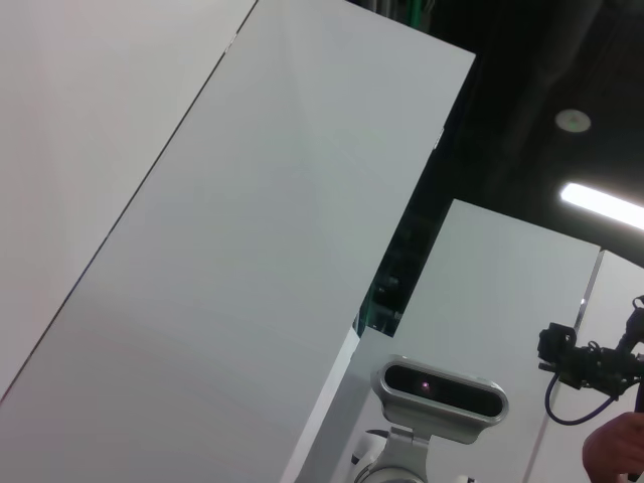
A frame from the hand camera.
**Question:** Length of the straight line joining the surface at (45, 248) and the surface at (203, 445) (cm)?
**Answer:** 33.9 cm

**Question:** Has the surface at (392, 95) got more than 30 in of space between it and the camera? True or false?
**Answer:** true

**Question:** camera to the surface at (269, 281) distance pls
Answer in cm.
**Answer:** 91.8 cm

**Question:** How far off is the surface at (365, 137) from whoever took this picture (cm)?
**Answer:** 100.3 cm

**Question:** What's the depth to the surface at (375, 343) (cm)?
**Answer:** 285.3 cm

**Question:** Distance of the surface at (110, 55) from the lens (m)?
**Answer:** 0.793 m

